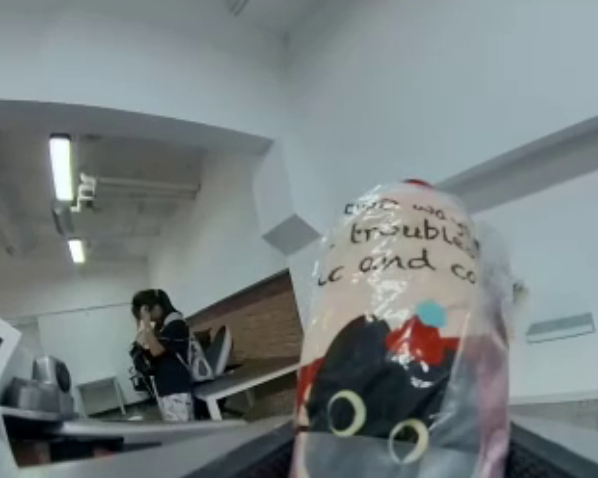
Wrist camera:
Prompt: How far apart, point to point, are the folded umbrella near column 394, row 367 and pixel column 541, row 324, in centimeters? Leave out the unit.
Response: 121.6

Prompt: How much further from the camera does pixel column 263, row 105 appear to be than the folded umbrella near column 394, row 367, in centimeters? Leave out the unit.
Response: 181.2

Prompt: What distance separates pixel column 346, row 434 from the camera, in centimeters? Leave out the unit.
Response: 6.0

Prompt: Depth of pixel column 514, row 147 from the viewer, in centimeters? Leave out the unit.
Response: 85.5

